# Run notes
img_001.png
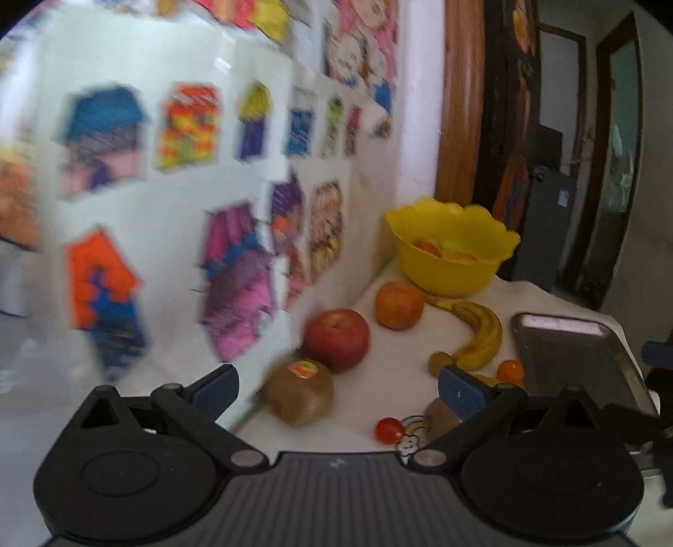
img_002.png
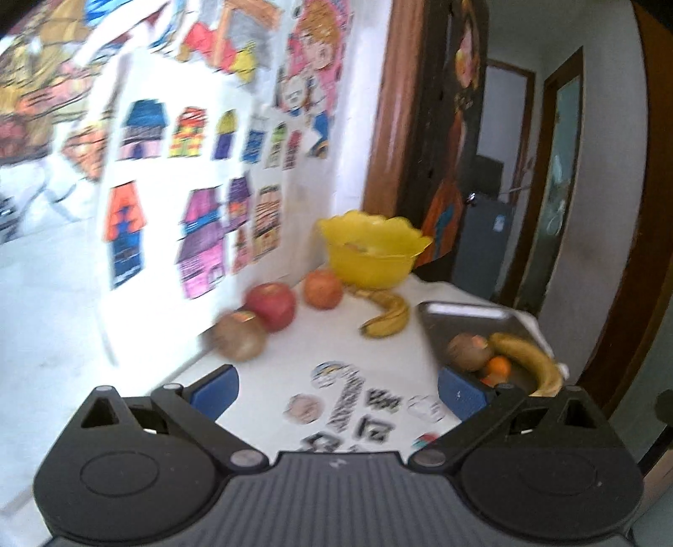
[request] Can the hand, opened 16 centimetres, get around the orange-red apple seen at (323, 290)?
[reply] yes
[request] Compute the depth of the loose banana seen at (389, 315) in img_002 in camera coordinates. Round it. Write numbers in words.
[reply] forty-five centimetres
